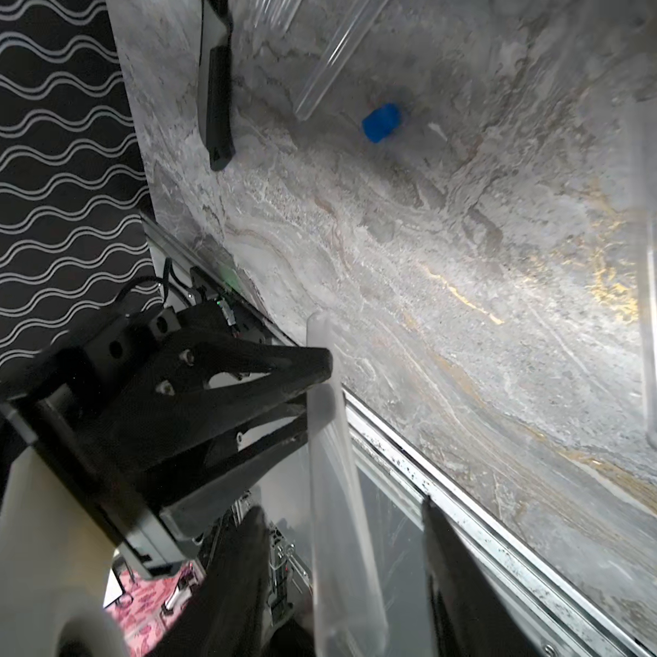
Input: Is it false that the marble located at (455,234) sits right of the photo's centre?
Output: no
Input: If the left and right halves of the photo were swapped, would the marble end up in the right half?
Output: no
